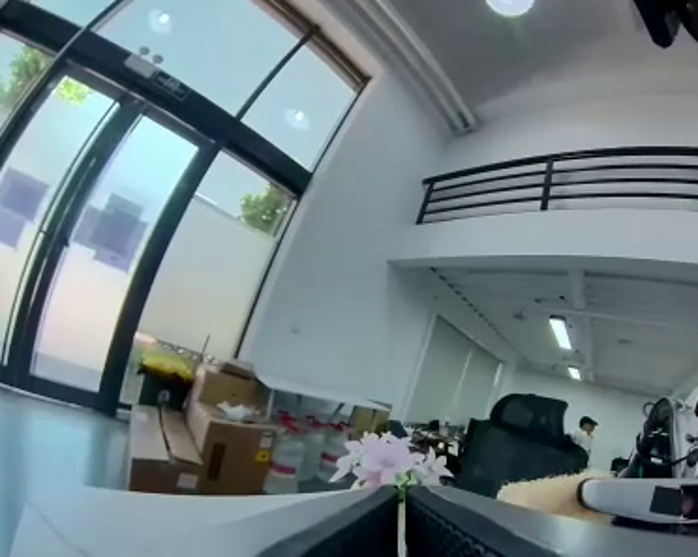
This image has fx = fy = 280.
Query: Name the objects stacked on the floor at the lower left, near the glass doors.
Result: Cardboard boxes
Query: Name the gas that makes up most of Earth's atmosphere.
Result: Nitrogen
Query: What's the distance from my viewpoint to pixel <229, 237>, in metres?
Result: It's 2.60 metres away.
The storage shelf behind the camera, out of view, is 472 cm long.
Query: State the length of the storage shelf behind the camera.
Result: The storage shelf behind the camera is 472 cm long.
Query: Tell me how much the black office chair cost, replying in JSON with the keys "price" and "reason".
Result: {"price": null, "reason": "The photo doesn't show what the chair cost."}
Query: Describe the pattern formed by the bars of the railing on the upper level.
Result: Parallel horizontal black bars
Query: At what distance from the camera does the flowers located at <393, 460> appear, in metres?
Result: Around 0.40 metres.
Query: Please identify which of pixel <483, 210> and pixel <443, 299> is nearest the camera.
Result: Pixel <483, 210>, by the look of it.
